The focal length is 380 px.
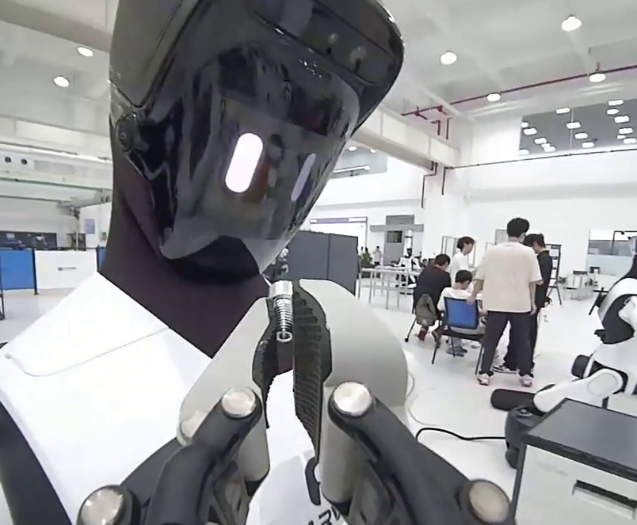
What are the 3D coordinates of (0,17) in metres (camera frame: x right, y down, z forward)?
(-3.008, -2.327, 3.628)

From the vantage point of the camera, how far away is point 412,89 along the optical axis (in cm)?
634.8

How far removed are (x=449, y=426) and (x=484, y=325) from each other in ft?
3.623

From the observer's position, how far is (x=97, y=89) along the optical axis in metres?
5.474

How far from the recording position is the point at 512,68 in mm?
5713

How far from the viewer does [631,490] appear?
653mm

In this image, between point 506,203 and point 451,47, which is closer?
point 451,47

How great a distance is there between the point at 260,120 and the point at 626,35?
6.335 m

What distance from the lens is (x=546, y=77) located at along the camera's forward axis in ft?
19.089

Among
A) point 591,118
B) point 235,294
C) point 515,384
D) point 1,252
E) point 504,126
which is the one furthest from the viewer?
point 504,126

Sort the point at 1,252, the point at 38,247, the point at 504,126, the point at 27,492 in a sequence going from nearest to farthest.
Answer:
1. the point at 27,492
2. the point at 1,252
3. the point at 38,247
4. the point at 504,126

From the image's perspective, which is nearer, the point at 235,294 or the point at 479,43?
the point at 235,294

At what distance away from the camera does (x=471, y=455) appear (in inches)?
79.79

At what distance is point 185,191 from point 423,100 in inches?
285.10

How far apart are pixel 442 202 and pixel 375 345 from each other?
739.0cm

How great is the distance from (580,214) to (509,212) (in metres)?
1.103

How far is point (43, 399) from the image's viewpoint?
0.206 metres

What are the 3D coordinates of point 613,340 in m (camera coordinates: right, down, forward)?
(1.318, 0.347, 1.635)

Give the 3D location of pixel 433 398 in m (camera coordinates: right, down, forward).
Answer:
(0.861, 1.057, 2.833)

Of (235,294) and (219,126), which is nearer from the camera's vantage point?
(219,126)

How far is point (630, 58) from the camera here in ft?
16.632

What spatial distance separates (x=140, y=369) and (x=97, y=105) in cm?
678.6

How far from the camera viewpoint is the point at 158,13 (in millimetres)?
223
